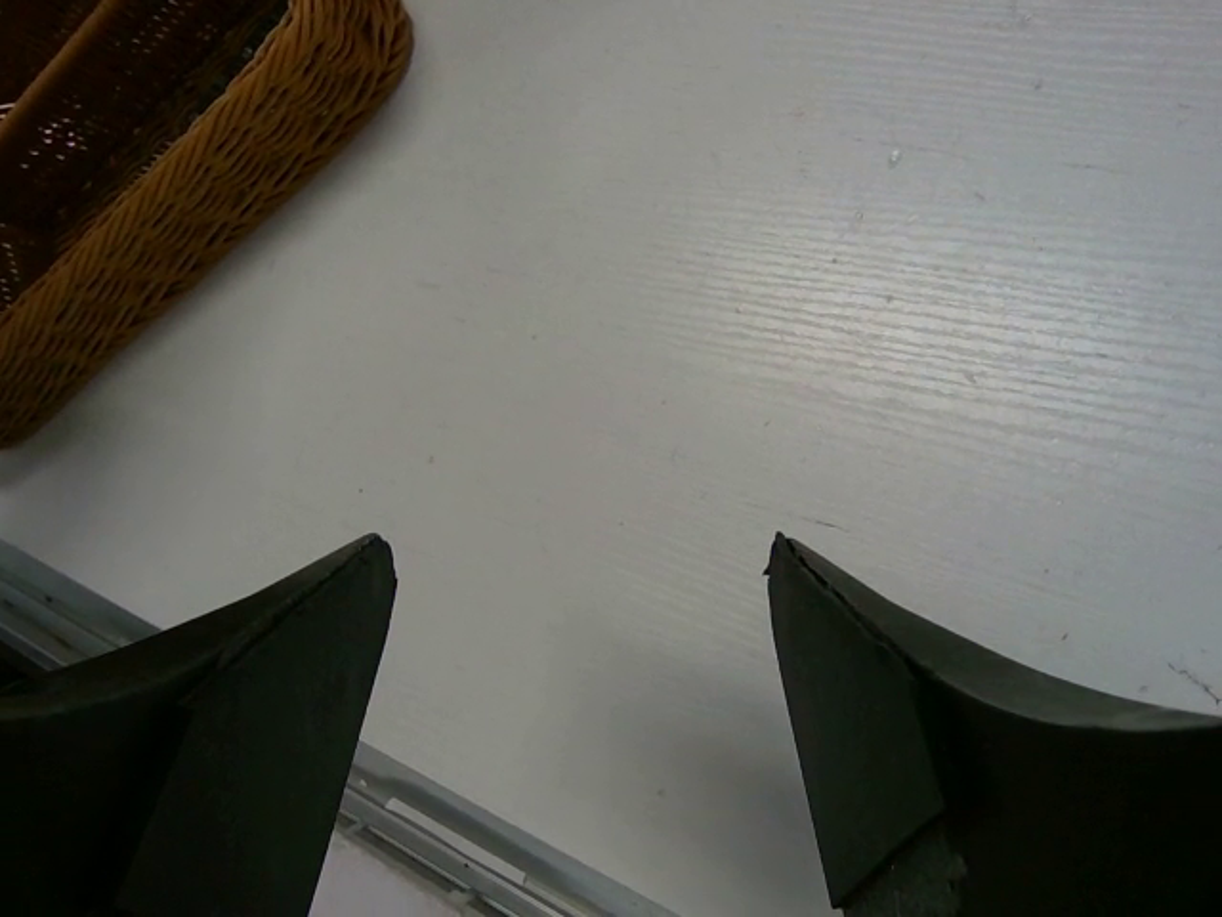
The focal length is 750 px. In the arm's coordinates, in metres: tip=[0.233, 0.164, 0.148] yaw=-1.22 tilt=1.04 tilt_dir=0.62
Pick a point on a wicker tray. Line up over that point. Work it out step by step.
Wicker tray: pixel (210, 191)
Where the gripper would land: (750, 547)
Error right in the image ≈ -0.242 m
Error up in the image ≈ 0.162 m
Image right, in the arm's axes = (cos(yaw), sin(yaw)) = (cos(-1.22), sin(-1.22)) = (0.344, -0.939)
Image up, in the arm's axes = (-sin(yaw), cos(yaw)) = (0.939, 0.344)
Move = error right × image right + error up × image up = -0.242 × (0.344, -0.939) + 0.162 × (0.939, 0.344) = (0.069, 0.283) m
New position = tip + move = (0.233, 0.164) + (0.069, 0.283) = (0.302, 0.447) m
Length of the move = √(0.069² + 0.283²) = 0.291 m
Already lined up (within 0.02 m)? 0.291 ≥ 0.02, so no
